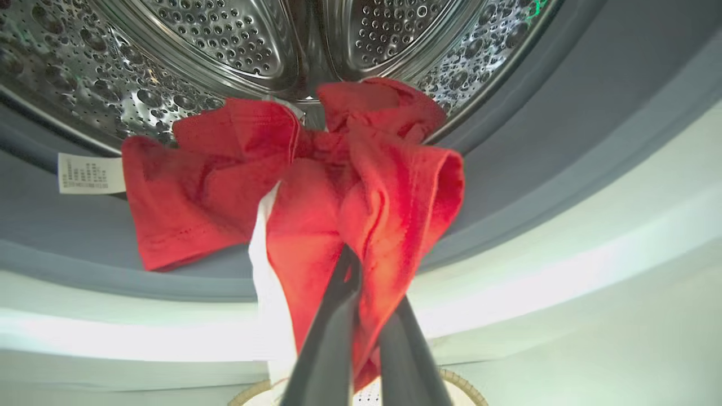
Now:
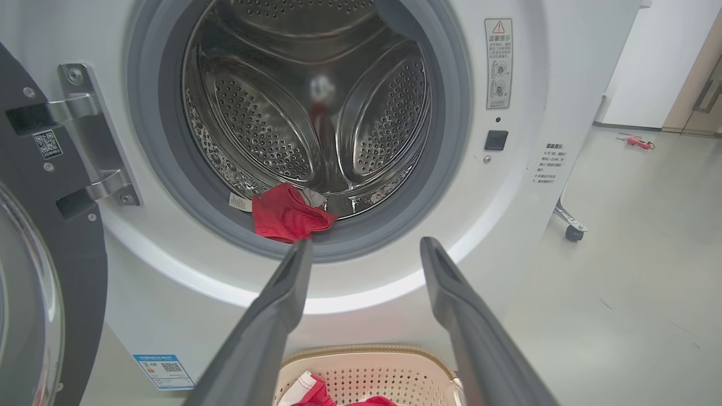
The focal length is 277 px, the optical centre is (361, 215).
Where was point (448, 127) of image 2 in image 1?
out of view
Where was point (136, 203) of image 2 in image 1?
out of view
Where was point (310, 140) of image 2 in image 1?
[271, 3]
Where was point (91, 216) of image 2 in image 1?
out of view
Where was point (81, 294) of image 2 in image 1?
out of view
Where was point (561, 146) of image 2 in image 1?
out of view
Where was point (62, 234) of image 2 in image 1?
out of view
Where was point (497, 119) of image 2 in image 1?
out of view
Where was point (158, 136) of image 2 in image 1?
out of view
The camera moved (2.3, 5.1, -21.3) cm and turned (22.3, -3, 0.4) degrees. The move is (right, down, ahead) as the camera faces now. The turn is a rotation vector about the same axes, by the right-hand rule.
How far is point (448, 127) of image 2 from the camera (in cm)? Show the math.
Match in image 1: out of view, so can't triangulate
Depth ≈ 28.4 cm
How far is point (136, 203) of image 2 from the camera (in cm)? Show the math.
Match in image 1: out of view, so can't triangulate
Depth ≈ 29.4 cm
